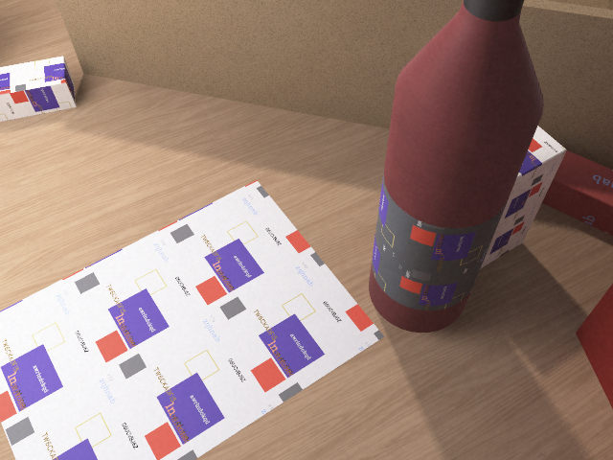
Operator: From where this photo was taken, how far away is the bottle located at x=451, y=163 (m)?
Robot: 0.371
Operator: Give me the range from the camera to pixel x=574, y=1. In m, please.
Robot: 0.806
Operator: Estimate, in the real 3D scene, the distance from pixel x=175, y=318 to the bottle located at x=451, y=163. In m, please.
Robot: 0.296
Operator: Straight-line distance, pixel x=388, y=176 to pixel x=267, y=90 (m)?
Robot: 0.297
